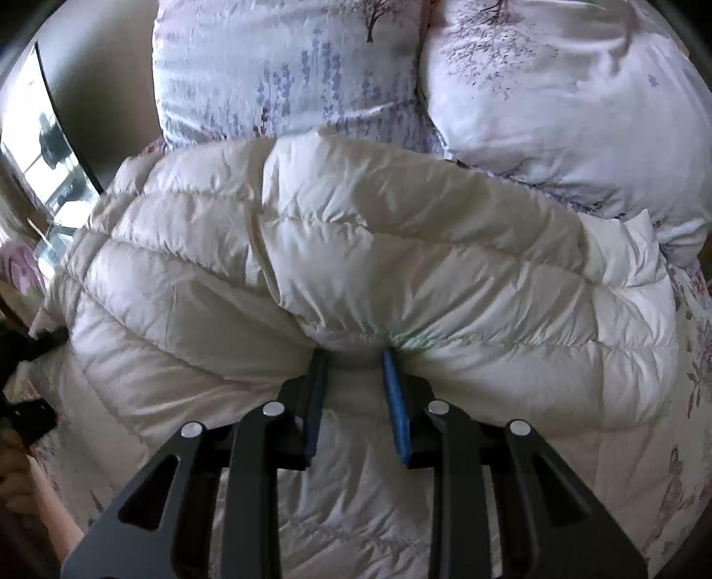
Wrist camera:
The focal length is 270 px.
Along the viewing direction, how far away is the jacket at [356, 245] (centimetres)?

10.5 centimetres

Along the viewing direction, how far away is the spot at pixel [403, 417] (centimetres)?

7.4 centimetres

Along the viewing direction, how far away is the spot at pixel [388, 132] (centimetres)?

25.6 centimetres

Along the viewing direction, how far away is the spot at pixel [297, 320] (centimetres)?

11.5 centimetres

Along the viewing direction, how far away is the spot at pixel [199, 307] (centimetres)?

10.8 centimetres

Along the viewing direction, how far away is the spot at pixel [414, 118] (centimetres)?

24.4 centimetres

